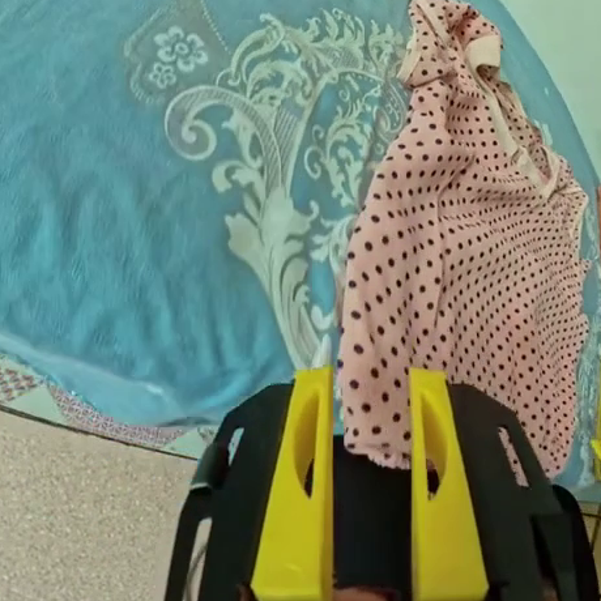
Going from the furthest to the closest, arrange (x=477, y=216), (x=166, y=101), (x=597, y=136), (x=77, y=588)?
(x=597, y=136)
(x=77, y=588)
(x=477, y=216)
(x=166, y=101)

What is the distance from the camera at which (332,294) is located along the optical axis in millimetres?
272

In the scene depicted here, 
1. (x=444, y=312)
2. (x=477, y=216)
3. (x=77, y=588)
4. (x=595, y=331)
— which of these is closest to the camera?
(x=444, y=312)

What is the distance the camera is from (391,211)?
0.996 ft

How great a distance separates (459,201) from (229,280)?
0.954ft

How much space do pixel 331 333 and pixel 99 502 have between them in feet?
2.208

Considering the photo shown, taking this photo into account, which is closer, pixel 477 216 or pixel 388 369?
pixel 388 369

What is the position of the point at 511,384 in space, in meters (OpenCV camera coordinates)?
(0.258, 0.096, 0.392)

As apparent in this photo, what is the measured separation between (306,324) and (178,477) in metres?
0.639

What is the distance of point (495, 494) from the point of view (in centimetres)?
6.5

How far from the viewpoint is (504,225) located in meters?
0.474

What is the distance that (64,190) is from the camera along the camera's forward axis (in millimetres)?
179

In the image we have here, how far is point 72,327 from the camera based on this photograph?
0.189 meters

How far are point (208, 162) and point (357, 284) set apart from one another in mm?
134

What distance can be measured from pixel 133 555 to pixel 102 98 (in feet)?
2.666

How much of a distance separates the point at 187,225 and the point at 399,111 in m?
0.273

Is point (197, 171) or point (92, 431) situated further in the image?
point (92, 431)

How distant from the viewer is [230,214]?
0.240 metres

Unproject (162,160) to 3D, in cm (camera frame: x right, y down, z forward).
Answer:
(-8.6, -8.8, 21.7)

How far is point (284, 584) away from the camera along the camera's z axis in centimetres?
5.4

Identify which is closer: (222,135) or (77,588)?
(222,135)

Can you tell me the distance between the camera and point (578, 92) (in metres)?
0.800

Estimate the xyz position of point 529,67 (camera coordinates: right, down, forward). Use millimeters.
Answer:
(501, -596, 689)
